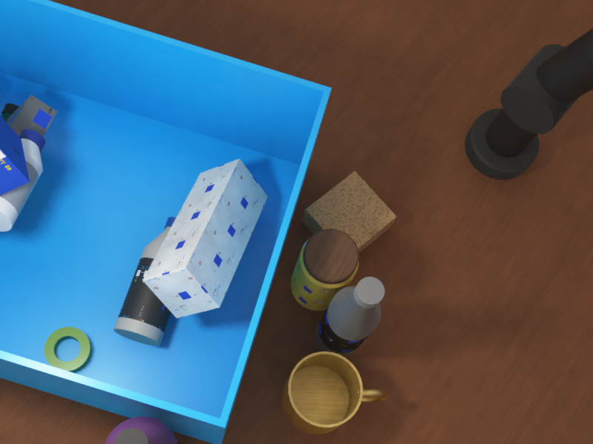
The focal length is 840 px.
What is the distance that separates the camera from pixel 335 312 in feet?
3.120

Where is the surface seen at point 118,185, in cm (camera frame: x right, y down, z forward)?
(-23.9, -4.9, 113.0)

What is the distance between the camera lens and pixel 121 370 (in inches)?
41.31

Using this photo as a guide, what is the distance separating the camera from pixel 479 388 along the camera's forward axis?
3.581 ft

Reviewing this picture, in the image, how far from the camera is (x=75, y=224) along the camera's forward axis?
1106mm

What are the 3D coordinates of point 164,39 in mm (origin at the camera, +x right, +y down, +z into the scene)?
(-151, -210, 965)

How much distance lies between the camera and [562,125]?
123.6 centimetres

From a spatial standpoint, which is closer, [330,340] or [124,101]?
[330,340]

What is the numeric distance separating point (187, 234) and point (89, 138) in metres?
0.258

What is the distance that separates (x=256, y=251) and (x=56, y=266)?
259 millimetres

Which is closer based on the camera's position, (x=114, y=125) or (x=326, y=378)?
(x=326, y=378)

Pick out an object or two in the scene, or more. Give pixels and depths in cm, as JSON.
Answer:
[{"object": "jar", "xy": [324, 268], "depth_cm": 97.6}, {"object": "bottle", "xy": [350, 317], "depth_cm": 93.1}]

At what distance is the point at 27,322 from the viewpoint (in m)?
1.057

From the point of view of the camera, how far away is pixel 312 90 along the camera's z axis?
0.970 metres

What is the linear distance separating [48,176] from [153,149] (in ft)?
0.471

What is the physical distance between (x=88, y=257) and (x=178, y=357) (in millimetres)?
178

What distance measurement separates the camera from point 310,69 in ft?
4.013
